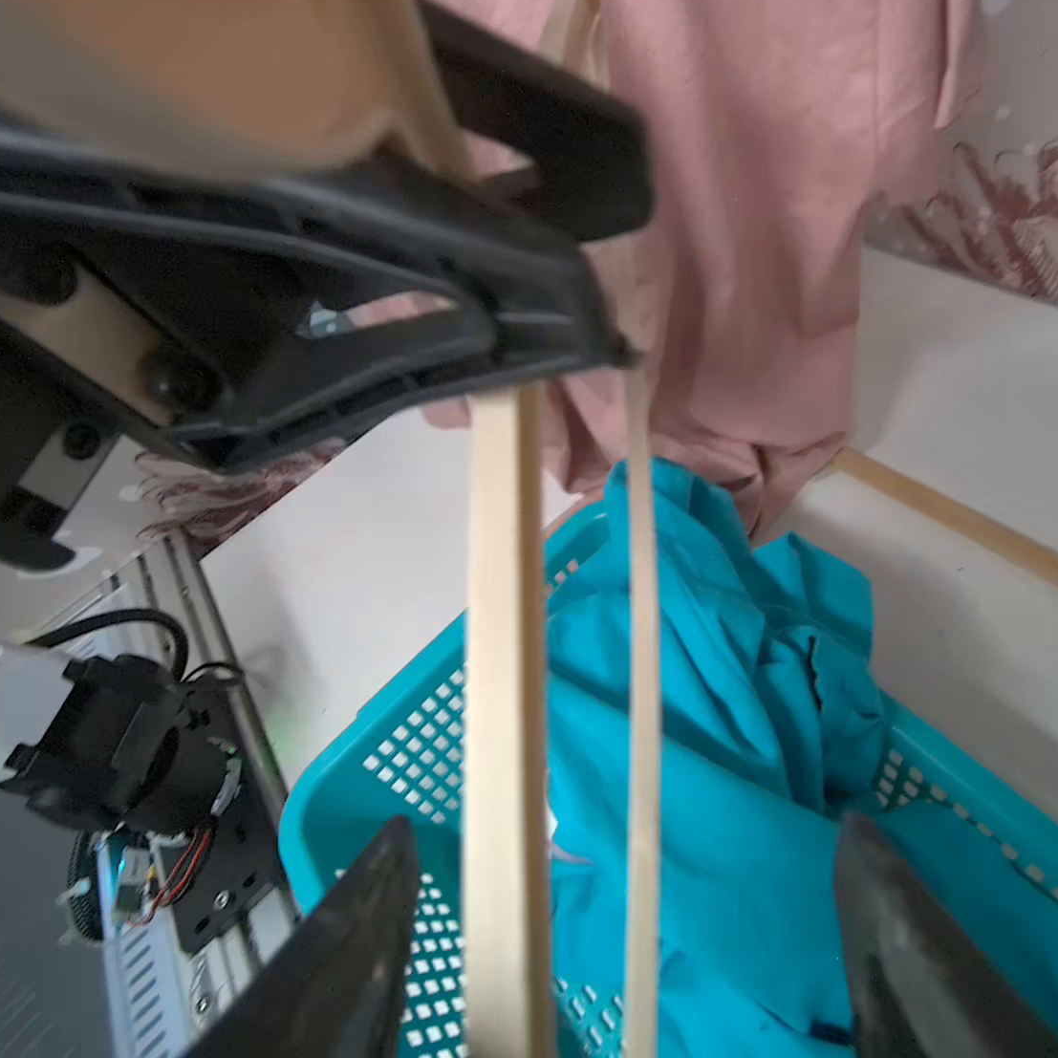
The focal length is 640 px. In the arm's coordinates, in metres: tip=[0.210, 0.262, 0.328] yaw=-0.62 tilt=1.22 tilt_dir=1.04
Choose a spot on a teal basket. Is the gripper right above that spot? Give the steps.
Teal basket: pixel (390, 768)
Going straight down, the gripper lands at: (724, 981)
Error right in the picture ≈ -0.201 m
Error up in the picture ≈ 0.112 m
Picture right, in the arm's axes = (cos(yaw), sin(yaw)) = (cos(-0.62), sin(-0.62)) = (0.814, -0.581)
Picture up, in the arm's axes = (-sin(yaw), cos(yaw)) = (0.581, 0.814)
Move = error right × picture right + error up × picture up = -0.201 × (0.814, -0.581) + 0.112 × (0.581, 0.814) = (-0.099, 0.208) m
Goal = tip + move = (0.210, 0.262) + (-0.099, 0.208) = (0.111, 0.470) m
Length of the move = √((-0.099)² + 0.208²) = 0.230 m
Lined up (within 0.02 m)? 0.230 ≥ 0.02, so no
